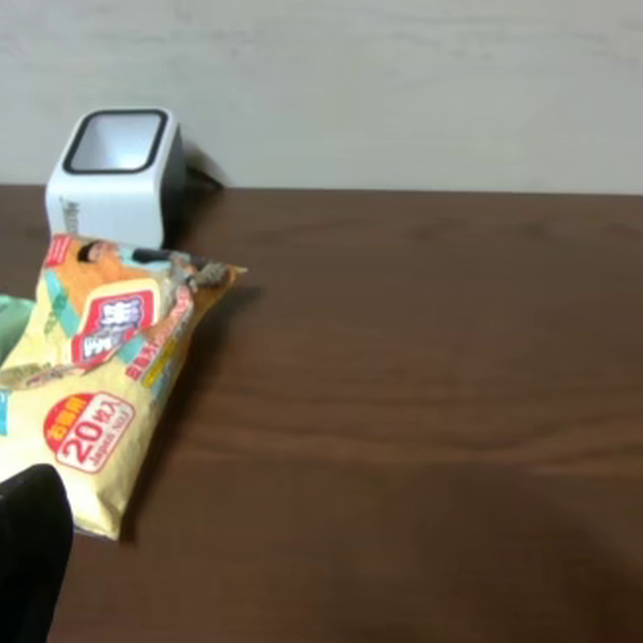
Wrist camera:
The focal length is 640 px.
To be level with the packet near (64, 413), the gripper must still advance 16.6 cm.
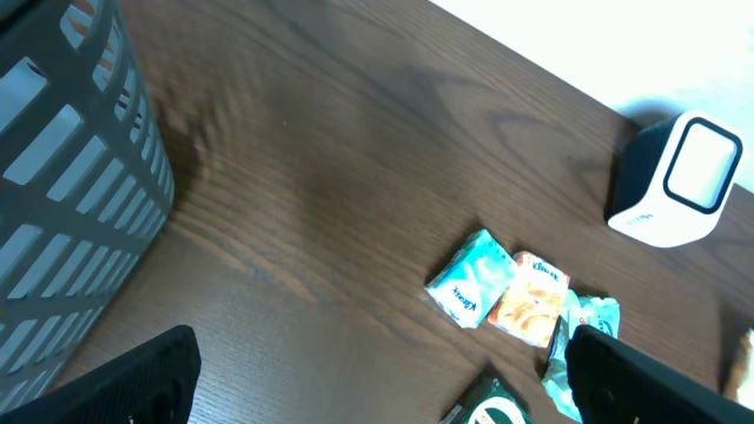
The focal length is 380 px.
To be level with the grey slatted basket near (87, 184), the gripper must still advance 8.1 cm.
